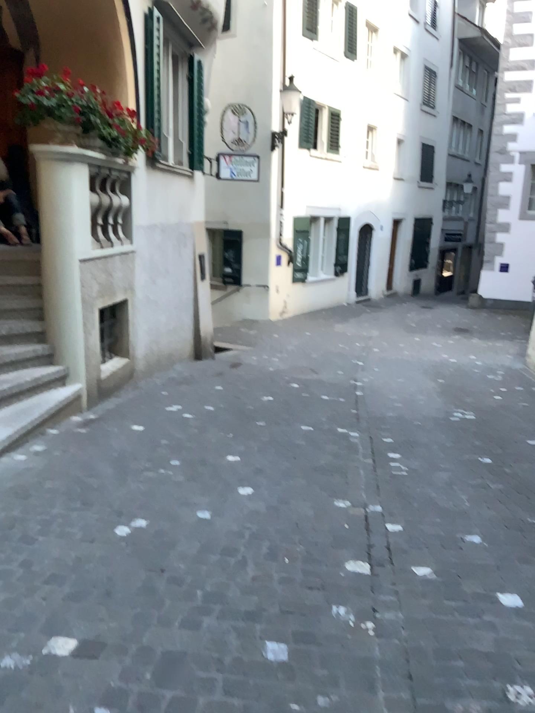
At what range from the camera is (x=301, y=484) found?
153 inches

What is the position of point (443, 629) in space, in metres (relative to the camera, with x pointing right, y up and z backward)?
(0.68, -1.08, -2.30)

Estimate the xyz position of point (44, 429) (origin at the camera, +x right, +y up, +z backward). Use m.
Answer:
(-1.73, -0.63, -4.65)

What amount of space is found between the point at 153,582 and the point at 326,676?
2.81ft

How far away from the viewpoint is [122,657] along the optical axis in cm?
200

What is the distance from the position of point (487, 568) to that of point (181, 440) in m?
2.52

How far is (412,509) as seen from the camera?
3.56 metres

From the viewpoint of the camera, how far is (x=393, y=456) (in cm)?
460

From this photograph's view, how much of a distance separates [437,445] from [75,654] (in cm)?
356

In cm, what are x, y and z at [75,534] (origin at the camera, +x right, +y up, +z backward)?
(-93, -90, -289)

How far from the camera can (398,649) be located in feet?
7.13

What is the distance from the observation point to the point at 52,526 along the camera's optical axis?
2.97 meters

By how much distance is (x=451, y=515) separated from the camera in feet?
11.4

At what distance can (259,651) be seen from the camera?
2.10 meters

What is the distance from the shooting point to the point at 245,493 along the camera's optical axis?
144 inches

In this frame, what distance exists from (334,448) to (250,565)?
2136 mm

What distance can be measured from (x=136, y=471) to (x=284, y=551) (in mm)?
1355
